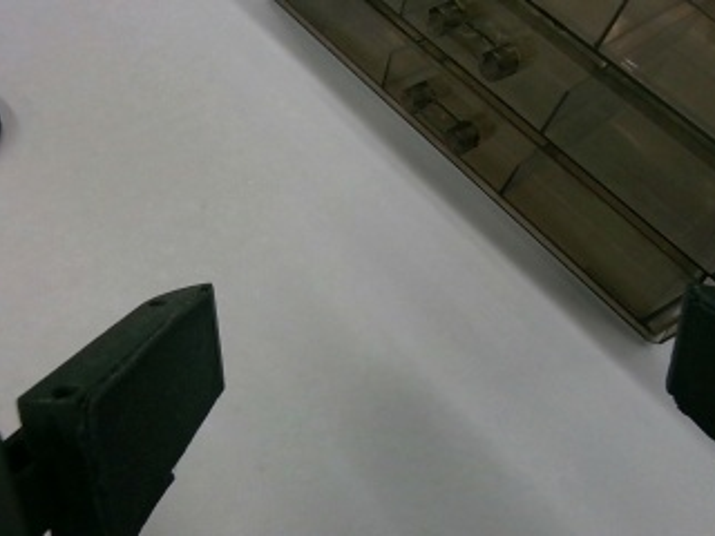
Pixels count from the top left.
<question>Estimate the distance from the camera to the spot at pixel column 271, row 309. (in cm) Just the number.</question>
<answer>15.7</answer>
<question>Please report how much more distance separates the camera from the spot at pixel column 182, row 510 than from the spot at pixel column 103, row 391. (in cm) Just the number.</question>
<answer>6.1</answer>
<question>i need the depth for the spot at pixel column 146, row 438
(in cm) Just the number.</question>
<answer>7.4</answer>
<question>What distance is the spot at pixel column 628, row 101 from the camera at? (in cm) Just the number.</question>
<answer>13.5</answer>
<question>How distant is the spot at pixel column 103, row 391 from the spot at pixel column 182, row 510? (in cm) Just the number.</question>
<answer>7.7</answer>
<question>From where this photo was taken, how far away is the spot at pixel column 193, row 409? (in cm) Just the number.</question>
<answer>8.7</answer>
